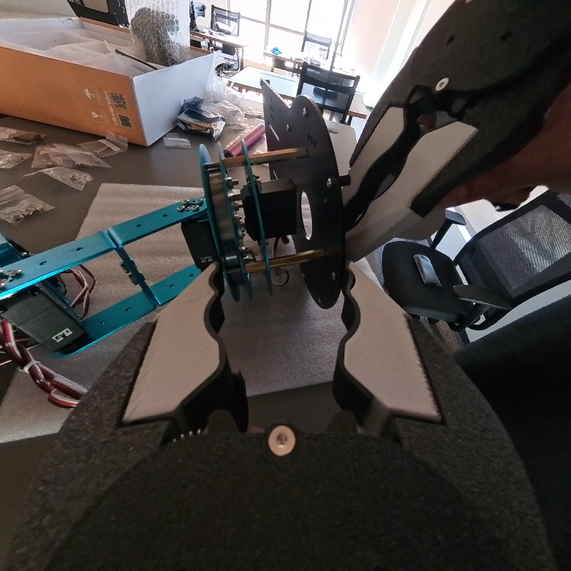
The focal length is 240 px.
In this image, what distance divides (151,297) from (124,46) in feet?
2.223

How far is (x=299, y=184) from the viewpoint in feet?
0.589

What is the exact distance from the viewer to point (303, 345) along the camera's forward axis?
0.212 meters

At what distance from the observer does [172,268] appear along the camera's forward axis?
0.237 metres

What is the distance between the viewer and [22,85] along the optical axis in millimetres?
336

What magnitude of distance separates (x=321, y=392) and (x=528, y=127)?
189 mm

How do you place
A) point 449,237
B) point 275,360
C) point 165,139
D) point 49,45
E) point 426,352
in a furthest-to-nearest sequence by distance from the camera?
point 449,237 > point 49,45 > point 165,139 > point 275,360 > point 426,352

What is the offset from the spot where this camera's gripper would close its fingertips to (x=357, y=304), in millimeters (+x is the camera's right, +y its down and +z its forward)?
(30, 22, -55)

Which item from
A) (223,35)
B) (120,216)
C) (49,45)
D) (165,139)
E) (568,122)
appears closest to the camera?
(568,122)

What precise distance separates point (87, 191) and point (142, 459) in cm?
35.3

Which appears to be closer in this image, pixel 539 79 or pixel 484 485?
pixel 484 485

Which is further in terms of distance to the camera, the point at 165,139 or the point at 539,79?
the point at 165,139

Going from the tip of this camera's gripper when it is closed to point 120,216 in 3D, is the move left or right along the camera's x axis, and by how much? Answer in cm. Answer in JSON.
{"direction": "left", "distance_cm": 18.6}

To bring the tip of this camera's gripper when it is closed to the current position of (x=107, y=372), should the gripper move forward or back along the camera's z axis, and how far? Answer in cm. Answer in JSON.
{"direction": "back", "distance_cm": 8.3}

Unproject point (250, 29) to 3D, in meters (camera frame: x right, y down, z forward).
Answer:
(-0.608, -4.410, 4.133)

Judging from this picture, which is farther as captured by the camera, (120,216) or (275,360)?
(120,216)

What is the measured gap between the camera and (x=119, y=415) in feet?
0.196

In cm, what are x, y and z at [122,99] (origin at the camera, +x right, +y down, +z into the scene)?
(-22.8, -25.9, 33.4)

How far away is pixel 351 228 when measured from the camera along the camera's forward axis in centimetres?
15.4

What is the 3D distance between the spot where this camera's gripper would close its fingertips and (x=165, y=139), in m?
0.397

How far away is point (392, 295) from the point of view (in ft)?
4.053

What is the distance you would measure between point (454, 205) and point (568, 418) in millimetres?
164

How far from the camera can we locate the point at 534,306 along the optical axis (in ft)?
4.077

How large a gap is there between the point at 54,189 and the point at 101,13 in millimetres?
4728

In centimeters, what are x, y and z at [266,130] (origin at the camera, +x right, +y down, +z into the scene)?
(-2.2, -18.4, 28.5)

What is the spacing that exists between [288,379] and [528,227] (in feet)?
5.063

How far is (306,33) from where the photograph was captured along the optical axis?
3713mm
